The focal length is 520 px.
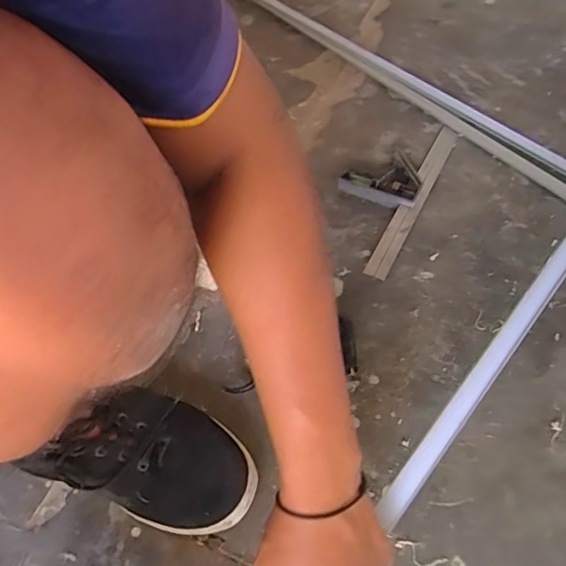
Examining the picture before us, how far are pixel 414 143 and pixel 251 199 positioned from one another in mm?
520

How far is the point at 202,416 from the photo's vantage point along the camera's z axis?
0.490 metres

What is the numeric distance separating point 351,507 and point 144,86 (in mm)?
270

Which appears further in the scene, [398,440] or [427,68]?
[427,68]

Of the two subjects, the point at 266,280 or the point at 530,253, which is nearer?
the point at 266,280

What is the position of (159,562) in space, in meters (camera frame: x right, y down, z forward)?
(-0.106, 0.240, 0.447)

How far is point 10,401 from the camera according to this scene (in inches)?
6.76

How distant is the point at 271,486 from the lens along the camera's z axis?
47.4 centimetres

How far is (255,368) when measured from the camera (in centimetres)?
32.0

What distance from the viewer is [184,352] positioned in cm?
56.3

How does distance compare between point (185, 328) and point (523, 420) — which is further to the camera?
point (185, 328)

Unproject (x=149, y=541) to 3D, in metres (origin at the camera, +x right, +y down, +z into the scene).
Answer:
(-0.118, 0.228, 0.459)

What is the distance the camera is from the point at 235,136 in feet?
0.809

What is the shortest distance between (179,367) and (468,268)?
347 millimetres

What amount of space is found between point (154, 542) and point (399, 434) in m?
0.242

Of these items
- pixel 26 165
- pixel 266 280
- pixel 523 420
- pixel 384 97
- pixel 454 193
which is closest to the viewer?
pixel 26 165

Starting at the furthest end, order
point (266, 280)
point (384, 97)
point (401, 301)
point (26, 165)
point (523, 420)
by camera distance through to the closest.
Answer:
point (384, 97) → point (401, 301) → point (523, 420) → point (266, 280) → point (26, 165)

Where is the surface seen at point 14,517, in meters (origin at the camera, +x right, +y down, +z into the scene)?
(-0.246, 0.216, 0.485)

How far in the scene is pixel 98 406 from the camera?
1.522ft

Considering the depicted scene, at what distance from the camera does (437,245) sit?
0.617 metres

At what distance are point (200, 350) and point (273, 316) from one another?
0.277 metres

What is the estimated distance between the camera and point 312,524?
0.316 meters

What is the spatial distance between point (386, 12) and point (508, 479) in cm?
86.6
